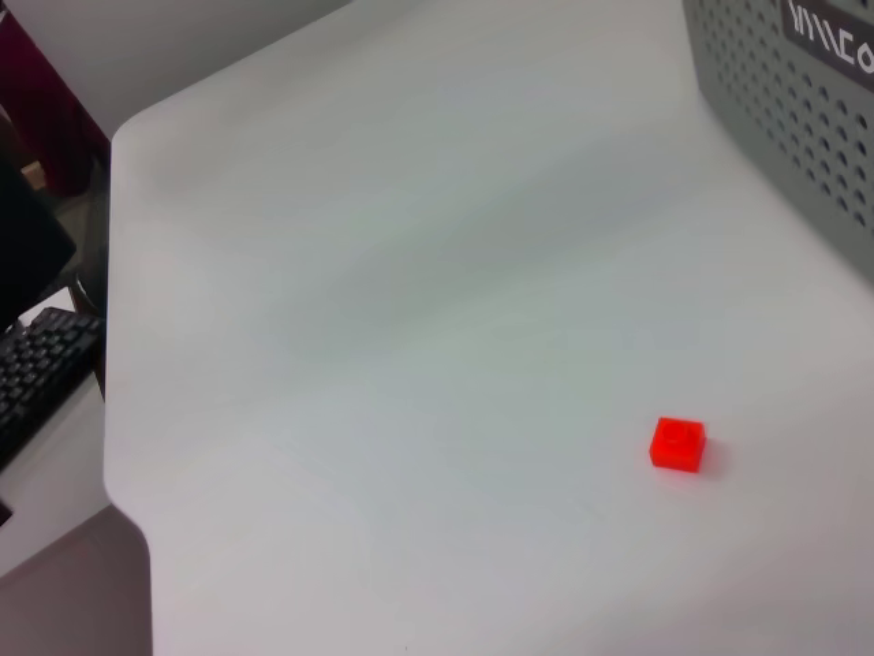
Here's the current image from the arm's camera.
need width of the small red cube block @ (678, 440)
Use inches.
~0.7 inches
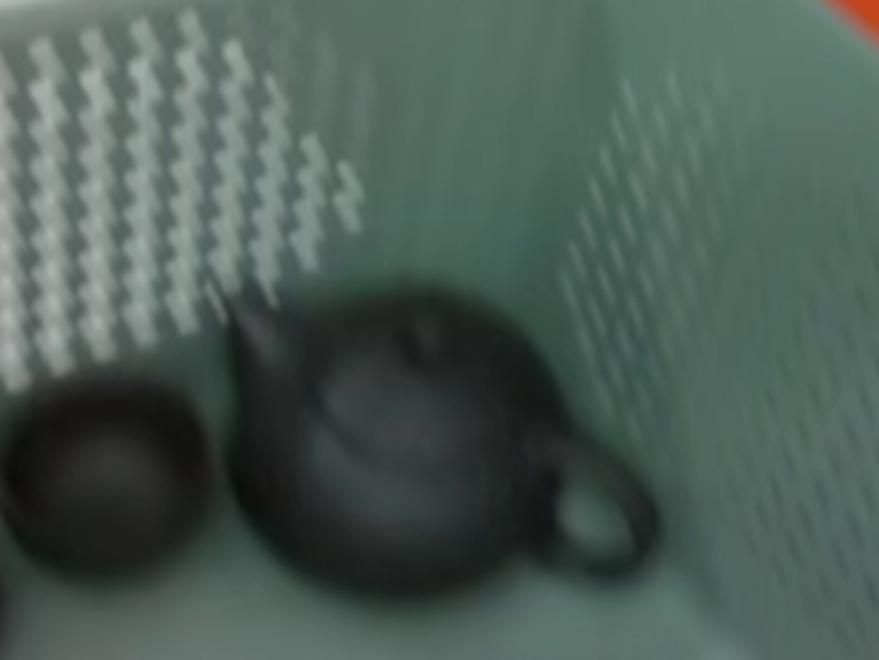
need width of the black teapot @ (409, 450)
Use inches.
~3.2 inches
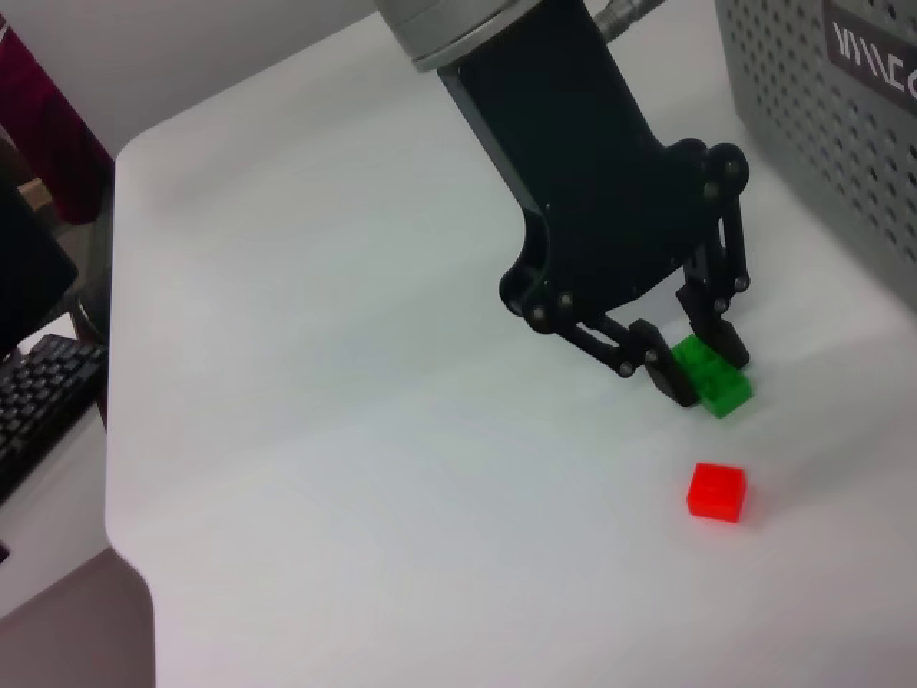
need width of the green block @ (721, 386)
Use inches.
~0.6 inches
